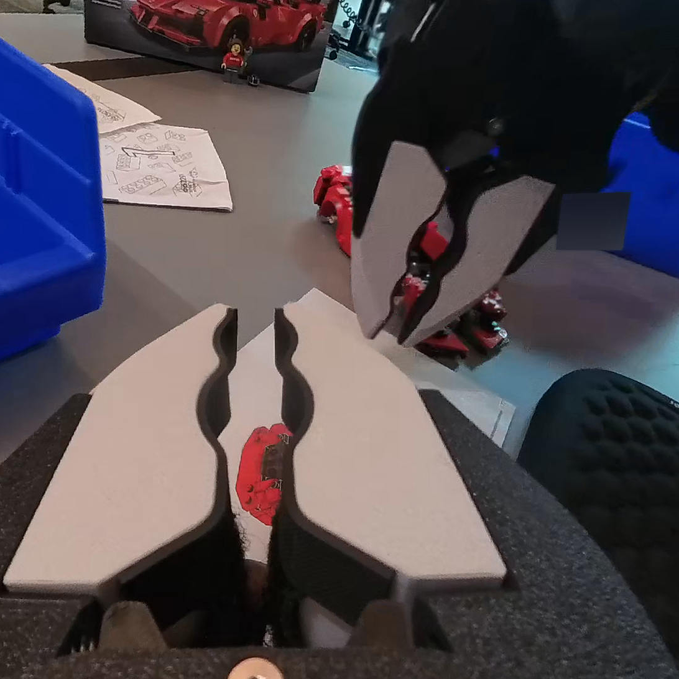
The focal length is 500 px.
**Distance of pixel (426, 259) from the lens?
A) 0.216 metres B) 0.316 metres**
B) 0.316 metres

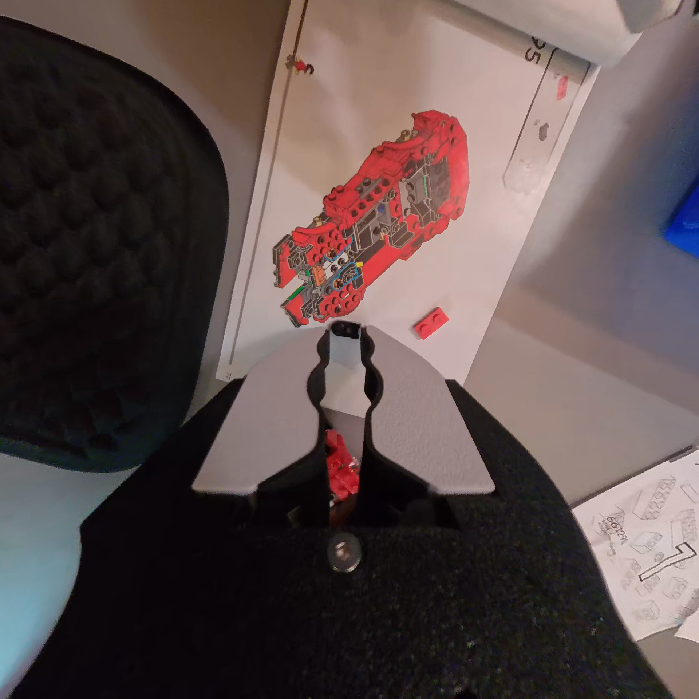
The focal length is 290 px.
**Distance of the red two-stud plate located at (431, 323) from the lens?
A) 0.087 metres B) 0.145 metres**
B) 0.145 metres

